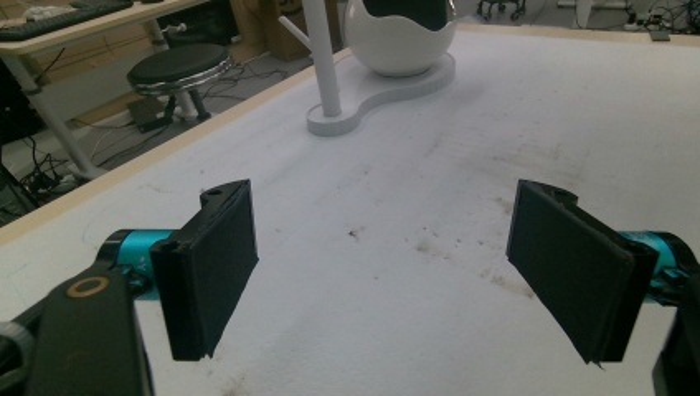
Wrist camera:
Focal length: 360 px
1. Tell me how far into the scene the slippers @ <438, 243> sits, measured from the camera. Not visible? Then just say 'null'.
null
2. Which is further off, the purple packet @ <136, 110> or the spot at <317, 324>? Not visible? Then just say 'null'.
null
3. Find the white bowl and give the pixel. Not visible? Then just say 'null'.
<400, 33>
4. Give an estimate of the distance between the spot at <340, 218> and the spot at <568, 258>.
approx. 20.2 centimeters
